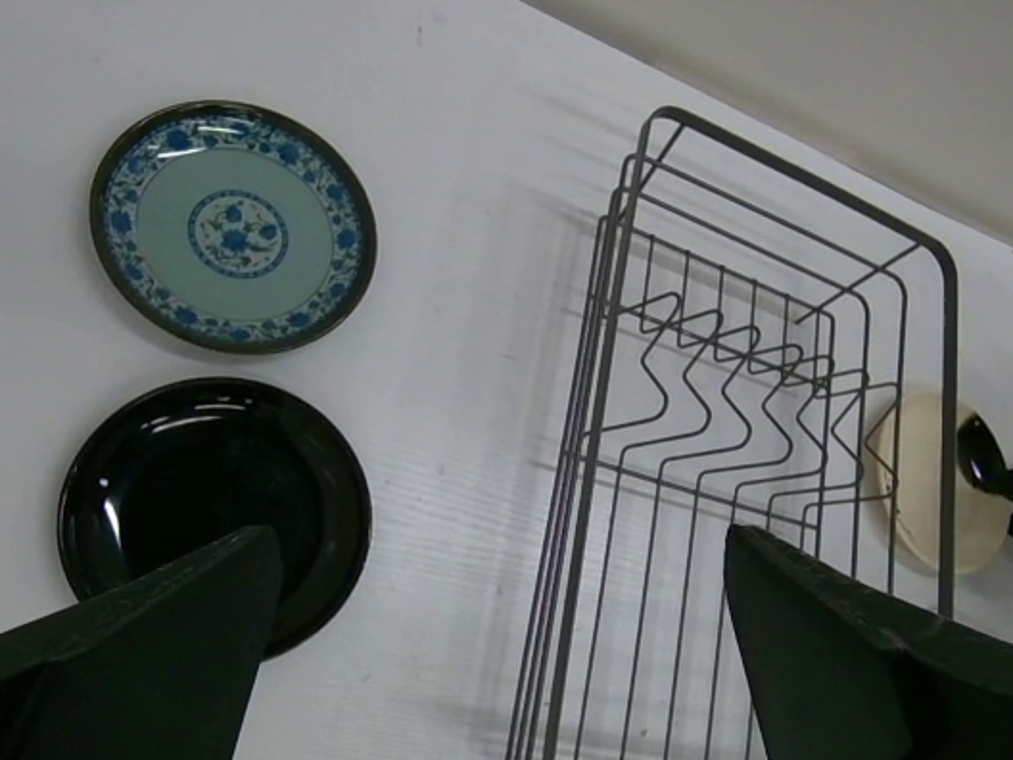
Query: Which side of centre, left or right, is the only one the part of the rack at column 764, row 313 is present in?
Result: Right
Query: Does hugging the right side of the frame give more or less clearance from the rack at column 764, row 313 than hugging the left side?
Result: Less
